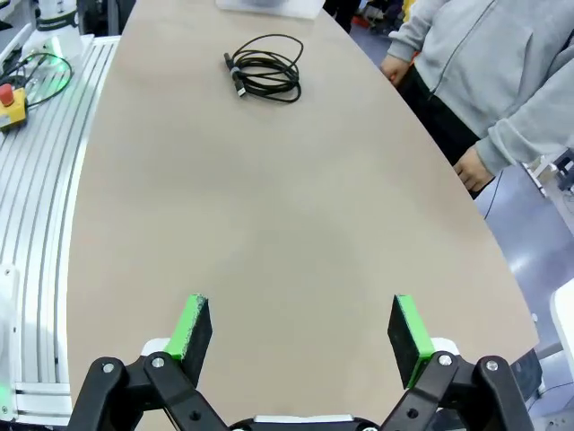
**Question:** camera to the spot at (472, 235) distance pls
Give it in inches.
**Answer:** The spot at (472, 235) sits about 18.0 in away.

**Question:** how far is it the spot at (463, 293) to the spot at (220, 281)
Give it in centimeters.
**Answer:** It's about 31.2 cm.

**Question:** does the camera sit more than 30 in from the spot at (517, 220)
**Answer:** Yes.

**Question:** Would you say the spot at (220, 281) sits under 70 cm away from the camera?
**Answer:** Yes.

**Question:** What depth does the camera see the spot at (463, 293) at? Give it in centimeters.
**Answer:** About 38.9 cm from the camera.

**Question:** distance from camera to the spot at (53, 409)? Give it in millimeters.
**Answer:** Looks like 300 mm.

